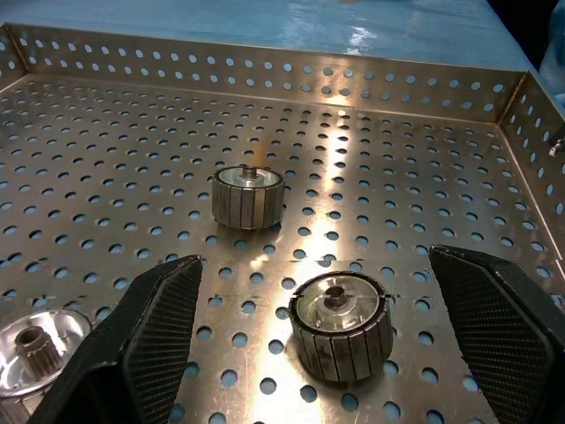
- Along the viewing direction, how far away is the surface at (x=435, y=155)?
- Somewhere near 24.1 centimetres.
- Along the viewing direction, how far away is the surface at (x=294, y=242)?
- Somewhere near 18.5 centimetres.
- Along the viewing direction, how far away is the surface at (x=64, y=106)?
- Somewhere near 27.2 centimetres.
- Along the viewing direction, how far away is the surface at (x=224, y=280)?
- Somewhere near 16.7 centimetres.
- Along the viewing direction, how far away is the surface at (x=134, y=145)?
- Somewhere near 23.9 centimetres.
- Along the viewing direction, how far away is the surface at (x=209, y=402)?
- Somewhere near 12.8 centimetres.
